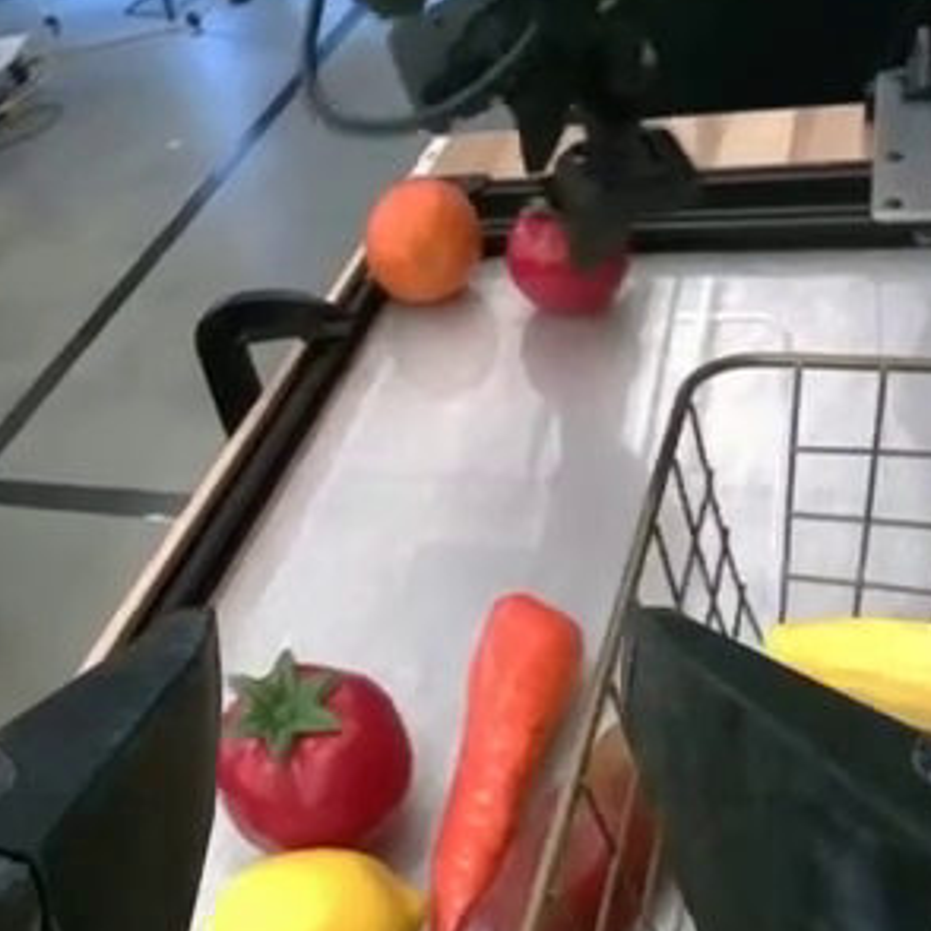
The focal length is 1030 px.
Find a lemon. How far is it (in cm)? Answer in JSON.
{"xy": [311, 929], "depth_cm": 31.1}
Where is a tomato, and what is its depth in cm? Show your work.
Position in the image: (311, 739)
Opposite edges: (313, 666), (313, 847)
Size in the image = 847 - 666 = 181 px
Real size ≈ 6.0 cm
Distance = focal length * real size / size in the image = 1030 * 6.0 / 181 = 34.1 cm
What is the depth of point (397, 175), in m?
2.757
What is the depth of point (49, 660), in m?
1.703
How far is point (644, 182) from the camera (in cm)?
42.9
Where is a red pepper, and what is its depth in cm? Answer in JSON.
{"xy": [482, 929], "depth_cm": 31.5}
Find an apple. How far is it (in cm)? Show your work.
Position in the image: (574, 292)
Opposite edges: (510, 239), (611, 297)
Size in the image = sqrt((611 - 510)^2 + (297 - 239)^2) = 116 px
Real size ≈ 6.5 cm
Distance = focal length * real size / size in the image = 1030 * 6.5 / 116 = 57.7 cm
